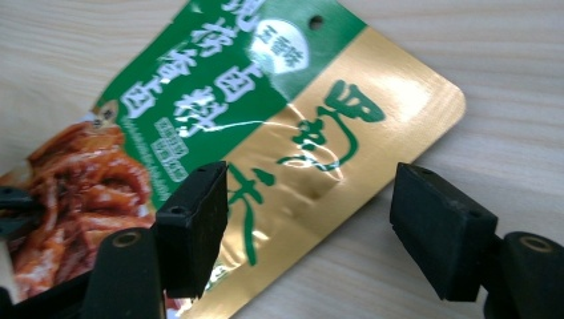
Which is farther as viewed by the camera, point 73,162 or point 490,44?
point 73,162

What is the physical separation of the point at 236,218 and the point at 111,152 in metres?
0.085

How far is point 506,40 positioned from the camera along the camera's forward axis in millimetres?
120

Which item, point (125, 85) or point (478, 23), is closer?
point (478, 23)

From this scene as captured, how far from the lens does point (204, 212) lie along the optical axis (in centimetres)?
7.6

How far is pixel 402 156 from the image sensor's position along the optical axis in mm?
117

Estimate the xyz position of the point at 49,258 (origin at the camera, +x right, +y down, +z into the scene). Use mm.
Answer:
(-125, 53, 154)

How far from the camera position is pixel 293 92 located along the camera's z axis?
0.139 m

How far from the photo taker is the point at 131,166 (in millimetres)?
151

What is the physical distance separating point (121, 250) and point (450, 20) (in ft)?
0.507

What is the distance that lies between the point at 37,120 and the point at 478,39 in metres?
0.274

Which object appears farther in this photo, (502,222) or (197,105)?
(197,105)

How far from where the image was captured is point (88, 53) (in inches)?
8.22

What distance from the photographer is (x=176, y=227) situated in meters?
0.066

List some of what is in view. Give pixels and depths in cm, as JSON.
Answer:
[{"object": "pouch", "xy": [266, 85], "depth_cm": 14.4}]

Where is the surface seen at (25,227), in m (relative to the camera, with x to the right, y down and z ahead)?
(-0.146, 0.039, 0.164)

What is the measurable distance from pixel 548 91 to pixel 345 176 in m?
0.083

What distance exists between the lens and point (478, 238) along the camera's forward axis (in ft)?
0.210
